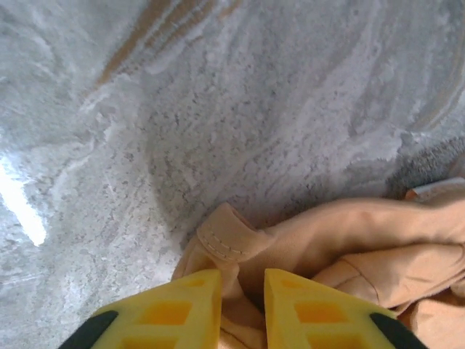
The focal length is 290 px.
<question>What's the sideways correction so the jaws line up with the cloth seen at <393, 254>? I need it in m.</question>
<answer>0.059 meters to the right.</answer>
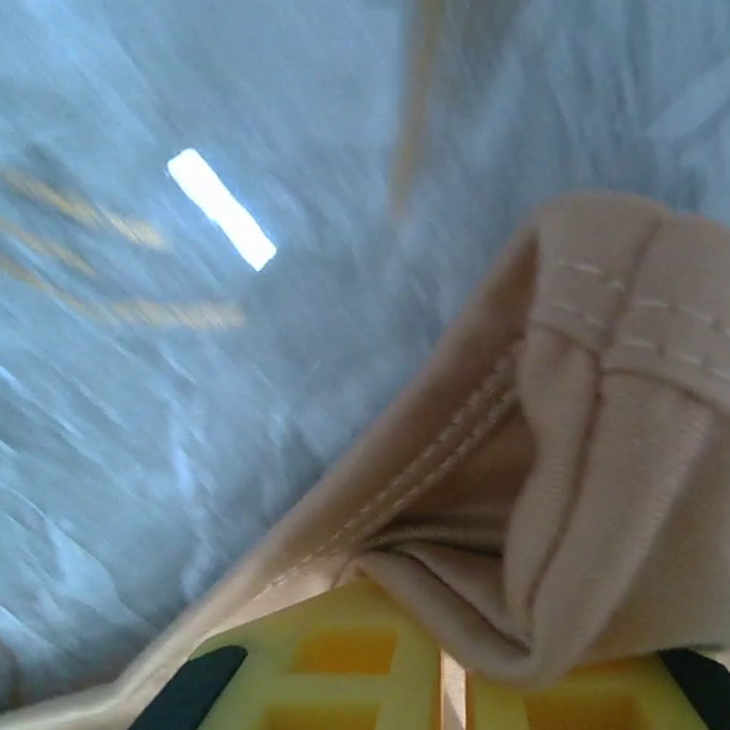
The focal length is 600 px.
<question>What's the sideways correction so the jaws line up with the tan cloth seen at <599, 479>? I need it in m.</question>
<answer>0.015 meters to the right.</answer>
